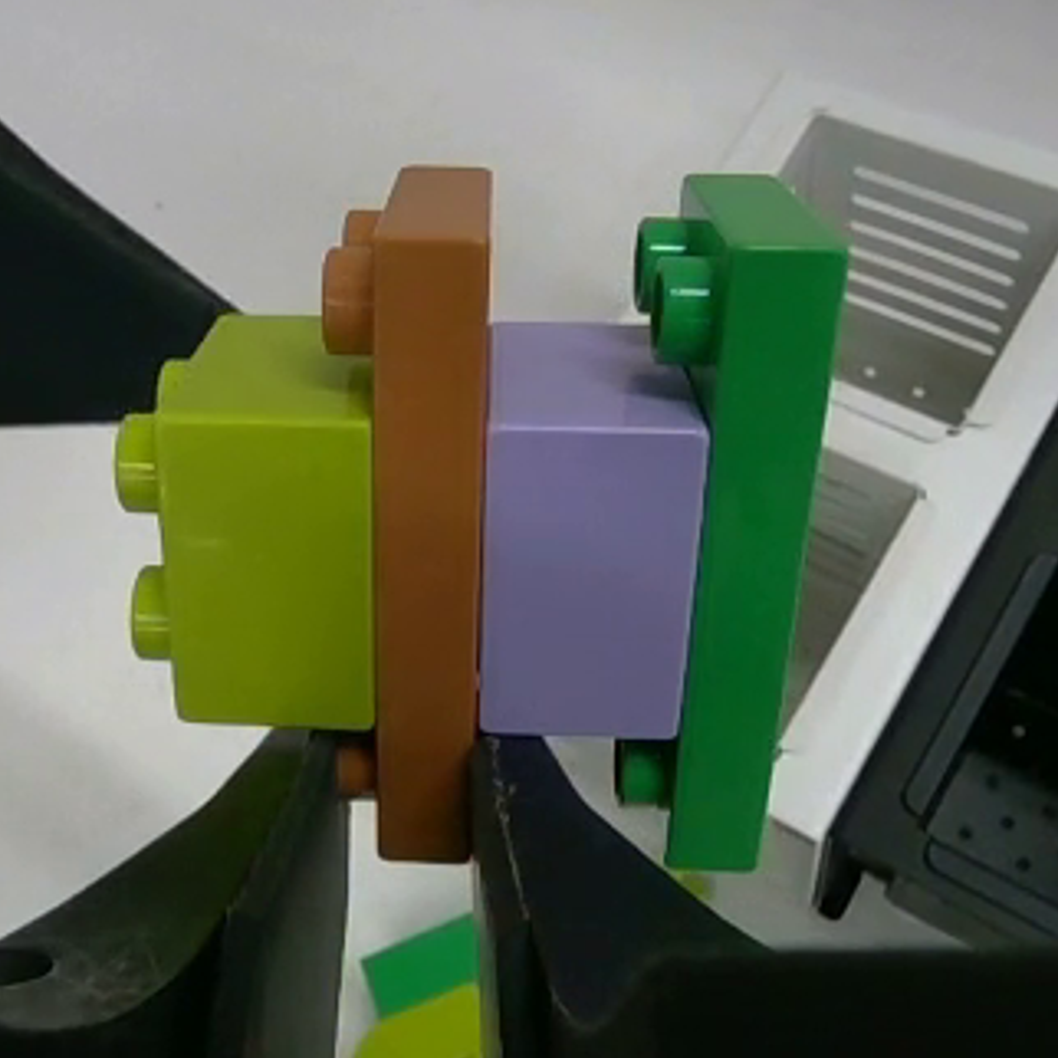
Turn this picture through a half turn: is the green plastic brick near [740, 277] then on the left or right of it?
left
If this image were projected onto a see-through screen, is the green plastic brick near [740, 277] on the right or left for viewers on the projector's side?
right
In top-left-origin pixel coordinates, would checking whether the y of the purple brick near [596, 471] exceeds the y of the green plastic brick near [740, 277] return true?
yes
